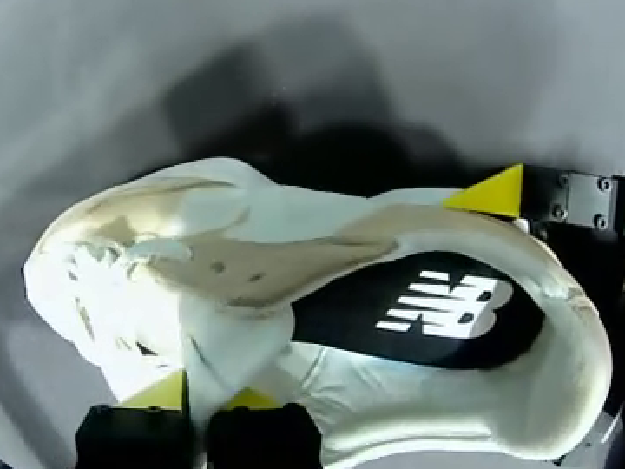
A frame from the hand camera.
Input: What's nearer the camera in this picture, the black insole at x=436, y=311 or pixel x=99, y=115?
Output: That would be the black insole at x=436, y=311.
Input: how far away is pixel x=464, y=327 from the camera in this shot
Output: I'd estimate 15.2 cm.
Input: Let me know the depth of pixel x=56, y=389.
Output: That's 26.1 cm.
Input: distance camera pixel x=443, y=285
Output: Maybe 14.8 cm.
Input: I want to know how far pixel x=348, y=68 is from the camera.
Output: Looks like 17.4 cm.
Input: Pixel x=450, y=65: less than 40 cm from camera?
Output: yes
